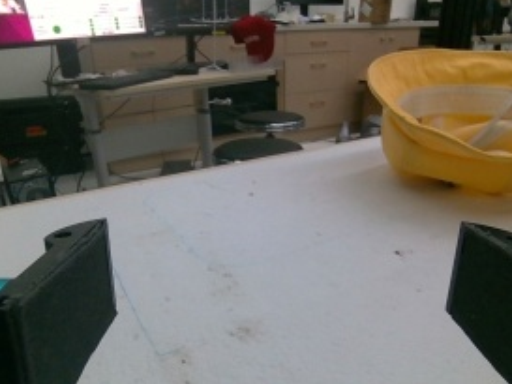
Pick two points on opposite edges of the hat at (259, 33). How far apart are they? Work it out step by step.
Physical size: about 13.6 cm
Endpoints: (246, 45), (271, 23)
Size in the image = sqrt((271 - 246)^2 + (45 - 23)^2) = 33 px
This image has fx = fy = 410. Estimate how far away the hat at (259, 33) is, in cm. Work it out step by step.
Distance = focal length * physical size / size in the image = 410 * 13.6 / 33 = 169.0 cm
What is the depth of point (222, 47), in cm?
199.2
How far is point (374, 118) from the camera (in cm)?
263.8
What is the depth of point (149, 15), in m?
1.701
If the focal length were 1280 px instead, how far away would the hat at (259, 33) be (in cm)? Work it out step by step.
Distance = focal length * physical size / size in the image = 1280 * 13.6 / 33 = 527.5 cm
